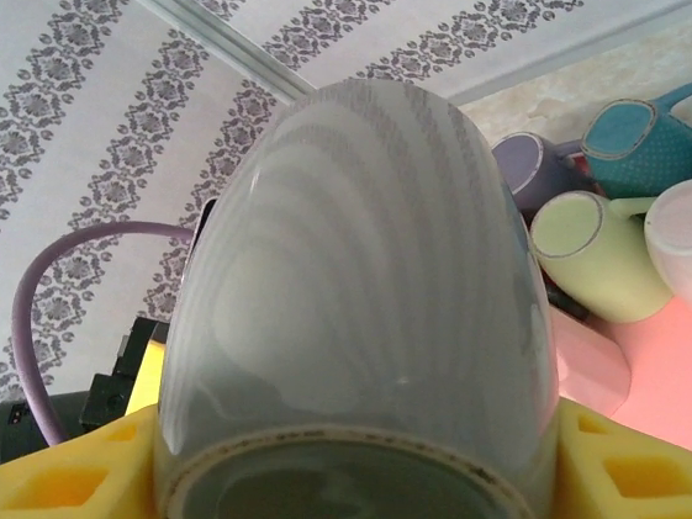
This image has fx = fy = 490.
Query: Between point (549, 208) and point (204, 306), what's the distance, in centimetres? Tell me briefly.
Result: Around 35.9 centimeters.
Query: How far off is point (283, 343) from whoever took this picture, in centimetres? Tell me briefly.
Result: Estimated at 6.4 centimeters.
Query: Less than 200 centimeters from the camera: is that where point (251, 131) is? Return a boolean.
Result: true
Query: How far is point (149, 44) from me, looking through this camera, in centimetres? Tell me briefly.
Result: Its depth is about 72.4 centimeters.
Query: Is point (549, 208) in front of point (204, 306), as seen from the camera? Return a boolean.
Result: false
